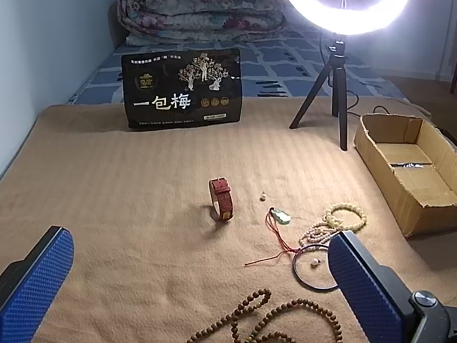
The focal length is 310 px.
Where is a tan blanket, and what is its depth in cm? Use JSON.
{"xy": [122, 278], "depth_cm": 33.6}
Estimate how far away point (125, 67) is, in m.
0.572
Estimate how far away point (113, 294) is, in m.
0.316
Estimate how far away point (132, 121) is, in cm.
61.0
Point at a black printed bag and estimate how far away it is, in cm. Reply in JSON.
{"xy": [182, 89], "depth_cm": 60.0}
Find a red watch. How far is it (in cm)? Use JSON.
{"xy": [221, 199], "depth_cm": 38.8}
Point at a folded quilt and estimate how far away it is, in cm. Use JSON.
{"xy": [202, 4], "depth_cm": 116.7}
